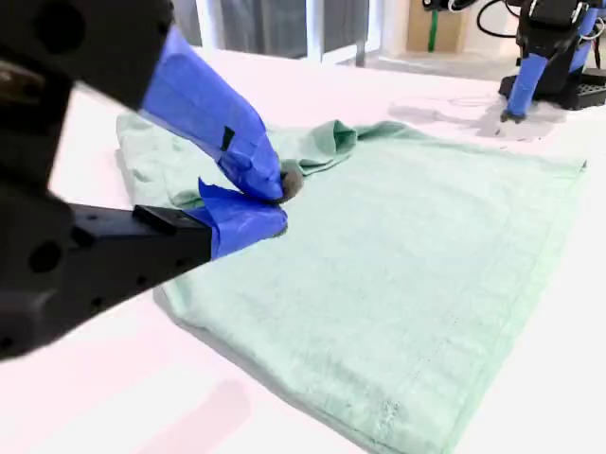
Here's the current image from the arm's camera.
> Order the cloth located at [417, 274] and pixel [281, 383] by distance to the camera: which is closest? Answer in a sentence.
Pixel [281, 383] is nearer the lens.
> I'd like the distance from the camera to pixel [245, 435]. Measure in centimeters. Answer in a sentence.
Its depth is about 12.4 cm.
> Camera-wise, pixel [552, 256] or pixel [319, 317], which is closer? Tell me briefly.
Pixel [319, 317].
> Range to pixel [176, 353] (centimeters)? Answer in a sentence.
The depth is 15.0 cm.
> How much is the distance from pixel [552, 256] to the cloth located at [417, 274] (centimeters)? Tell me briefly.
~6.9 cm
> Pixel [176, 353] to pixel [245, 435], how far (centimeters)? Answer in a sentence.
It comes to 4.4 cm.
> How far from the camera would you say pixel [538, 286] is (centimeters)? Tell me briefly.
18.2 cm, roughly.
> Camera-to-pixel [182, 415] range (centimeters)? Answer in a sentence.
It's roughly 12.9 cm from the lens.
